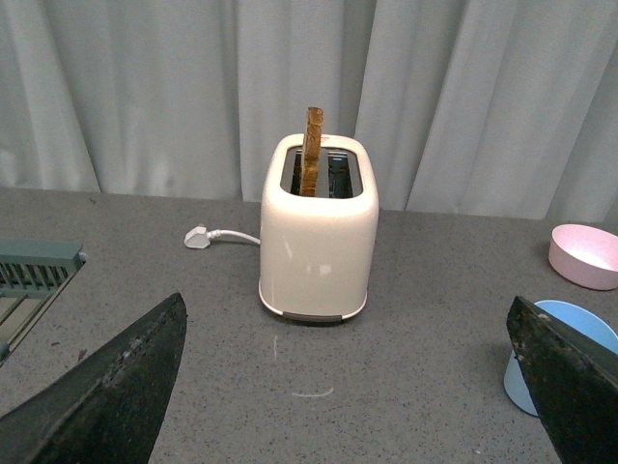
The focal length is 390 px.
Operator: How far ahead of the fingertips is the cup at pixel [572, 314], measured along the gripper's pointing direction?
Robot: ~22.4 cm
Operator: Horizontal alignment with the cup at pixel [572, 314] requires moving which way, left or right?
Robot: right
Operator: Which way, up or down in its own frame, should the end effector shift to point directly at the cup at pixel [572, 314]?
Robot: down
